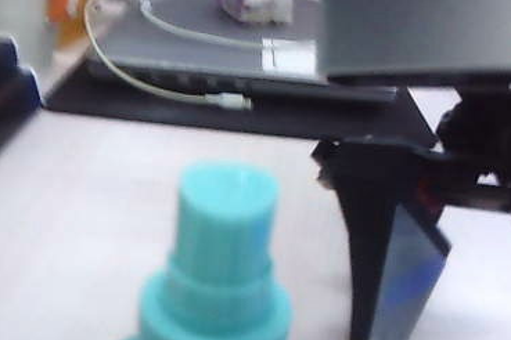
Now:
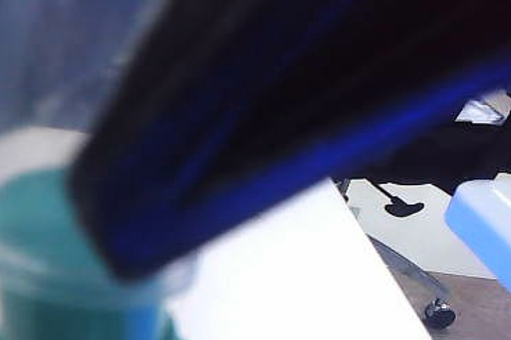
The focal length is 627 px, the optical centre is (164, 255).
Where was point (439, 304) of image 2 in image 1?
out of view
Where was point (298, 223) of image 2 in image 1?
hidden
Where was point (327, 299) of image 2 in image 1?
out of view
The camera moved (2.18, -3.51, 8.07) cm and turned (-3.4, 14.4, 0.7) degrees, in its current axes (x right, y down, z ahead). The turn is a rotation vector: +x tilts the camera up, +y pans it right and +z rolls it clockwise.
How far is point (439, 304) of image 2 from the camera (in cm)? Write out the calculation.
Same point in image 1: out of view, so can't triangulate
Estimated depth ≈ 124.5 cm
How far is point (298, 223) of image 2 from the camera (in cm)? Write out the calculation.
Same point in image 1: hidden, so can't triangulate
Estimated depth ≈ 30.1 cm
